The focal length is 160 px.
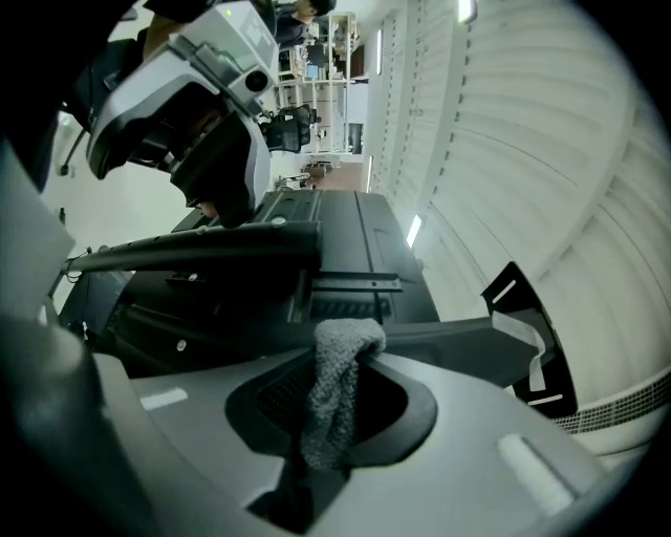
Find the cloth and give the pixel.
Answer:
[336, 393]

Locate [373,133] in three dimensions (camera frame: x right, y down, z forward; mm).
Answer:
(1086, -3894, 3702)

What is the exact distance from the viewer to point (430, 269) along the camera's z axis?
213.7 centimetres

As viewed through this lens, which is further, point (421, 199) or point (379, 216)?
point (421, 199)

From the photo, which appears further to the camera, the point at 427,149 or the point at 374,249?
the point at 427,149

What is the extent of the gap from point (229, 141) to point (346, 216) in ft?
1.178

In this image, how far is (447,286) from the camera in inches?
68.12

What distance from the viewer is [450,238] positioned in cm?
169.0

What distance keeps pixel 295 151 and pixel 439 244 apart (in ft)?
8.313

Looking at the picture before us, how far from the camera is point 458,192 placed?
145.6 centimetres

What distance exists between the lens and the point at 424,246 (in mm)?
2321

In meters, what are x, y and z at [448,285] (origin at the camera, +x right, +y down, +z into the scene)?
(1.383, 0.216, 1.713)

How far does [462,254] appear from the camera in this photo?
147.6 centimetres

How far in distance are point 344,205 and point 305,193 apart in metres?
0.186

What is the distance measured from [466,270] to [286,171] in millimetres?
4905

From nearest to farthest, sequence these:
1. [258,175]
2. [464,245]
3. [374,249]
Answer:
1. [258,175]
2. [374,249]
3. [464,245]

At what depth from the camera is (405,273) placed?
1.011 ft

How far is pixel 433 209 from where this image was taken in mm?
2023
